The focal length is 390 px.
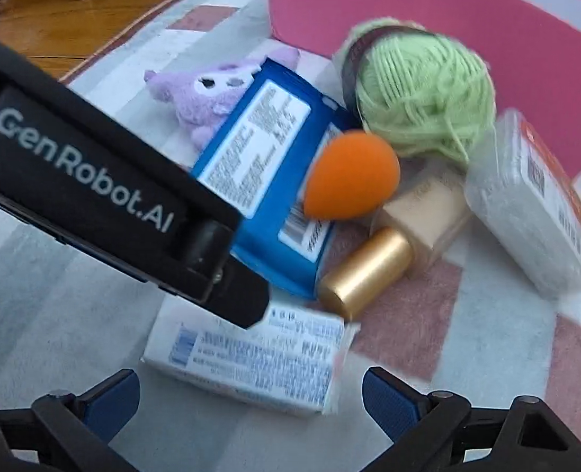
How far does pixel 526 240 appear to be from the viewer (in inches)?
6.14

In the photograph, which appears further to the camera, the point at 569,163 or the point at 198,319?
the point at 569,163

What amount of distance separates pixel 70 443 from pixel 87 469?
0.033 ft

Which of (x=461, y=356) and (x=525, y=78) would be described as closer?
(x=461, y=356)

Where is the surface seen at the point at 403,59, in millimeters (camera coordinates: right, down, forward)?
(52, -81, 161)

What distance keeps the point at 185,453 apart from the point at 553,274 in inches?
7.34

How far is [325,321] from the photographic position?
15.0cm

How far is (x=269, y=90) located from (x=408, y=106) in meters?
0.078

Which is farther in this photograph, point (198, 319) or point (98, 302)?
point (98, 302)

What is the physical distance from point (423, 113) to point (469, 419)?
129mm

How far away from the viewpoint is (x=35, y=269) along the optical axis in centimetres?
19.1

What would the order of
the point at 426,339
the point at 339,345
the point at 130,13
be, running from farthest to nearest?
the point at 130,13, the point at 426,339, the point at 339,345

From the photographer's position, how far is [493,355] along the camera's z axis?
161mm

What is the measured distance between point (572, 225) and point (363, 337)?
117 mm

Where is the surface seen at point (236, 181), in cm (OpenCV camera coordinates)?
(-2.3, -2.4, 17.2)

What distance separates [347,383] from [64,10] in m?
0.644

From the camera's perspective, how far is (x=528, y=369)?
156 mm

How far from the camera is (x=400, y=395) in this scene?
100mm

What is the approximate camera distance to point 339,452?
5.47 inches

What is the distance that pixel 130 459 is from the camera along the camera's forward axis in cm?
13.5

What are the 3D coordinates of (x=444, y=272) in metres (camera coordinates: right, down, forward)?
(0.078, 0.016, 0.186)

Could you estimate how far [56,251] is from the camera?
19.7 centimetres

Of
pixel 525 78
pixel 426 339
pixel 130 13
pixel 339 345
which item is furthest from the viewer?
pixel 130 13
